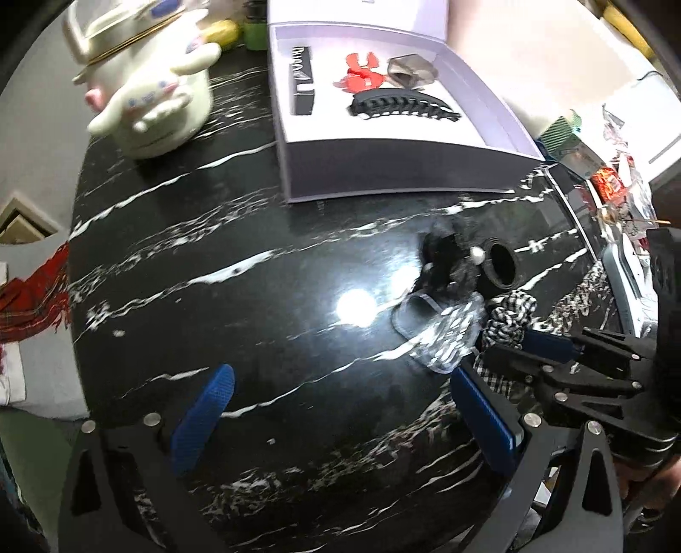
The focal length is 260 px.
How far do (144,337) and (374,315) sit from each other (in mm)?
156

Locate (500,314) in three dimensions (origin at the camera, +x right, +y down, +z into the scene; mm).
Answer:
(109, 18, 152)

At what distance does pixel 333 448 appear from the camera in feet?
0.457

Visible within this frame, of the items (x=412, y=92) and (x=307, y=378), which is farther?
(x=412, y=92)

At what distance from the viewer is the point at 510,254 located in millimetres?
166

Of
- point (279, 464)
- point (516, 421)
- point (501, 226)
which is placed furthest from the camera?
point (501, 226)

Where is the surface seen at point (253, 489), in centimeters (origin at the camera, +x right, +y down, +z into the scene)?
(-5.5, 12.9, 12.4)

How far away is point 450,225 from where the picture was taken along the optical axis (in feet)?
0.630

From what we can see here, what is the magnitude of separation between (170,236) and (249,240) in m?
0.063

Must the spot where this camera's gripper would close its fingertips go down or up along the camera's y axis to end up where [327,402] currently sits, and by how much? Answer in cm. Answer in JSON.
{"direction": "down", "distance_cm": 3.4}

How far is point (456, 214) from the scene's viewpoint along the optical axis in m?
0.196

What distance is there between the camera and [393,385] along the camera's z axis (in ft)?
0.507

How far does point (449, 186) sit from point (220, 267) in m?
0.188

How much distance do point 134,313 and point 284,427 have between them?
127 mm

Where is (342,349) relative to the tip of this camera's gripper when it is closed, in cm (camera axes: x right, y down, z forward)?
(0.2, 0.3, 2.6)

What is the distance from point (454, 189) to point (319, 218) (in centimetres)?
12.1

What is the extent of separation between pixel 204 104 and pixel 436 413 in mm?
301

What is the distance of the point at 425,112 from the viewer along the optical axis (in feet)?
0.695

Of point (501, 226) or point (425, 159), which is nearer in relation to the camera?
point (425, 159)

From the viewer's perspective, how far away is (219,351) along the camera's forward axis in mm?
145

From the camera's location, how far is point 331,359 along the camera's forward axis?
15.4 cm

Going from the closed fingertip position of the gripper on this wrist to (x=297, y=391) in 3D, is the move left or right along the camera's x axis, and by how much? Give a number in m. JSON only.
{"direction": "left", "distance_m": 0.025}

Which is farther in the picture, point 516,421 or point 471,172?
point 471,172

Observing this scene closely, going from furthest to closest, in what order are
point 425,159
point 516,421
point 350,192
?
1. point 350,192
2. point 425,159
3. point 516,421

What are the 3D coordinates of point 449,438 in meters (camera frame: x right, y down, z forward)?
(0.077, 0.106, 0.150)

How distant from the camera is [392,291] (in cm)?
17.0

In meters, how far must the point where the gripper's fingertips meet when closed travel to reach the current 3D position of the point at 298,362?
0.033
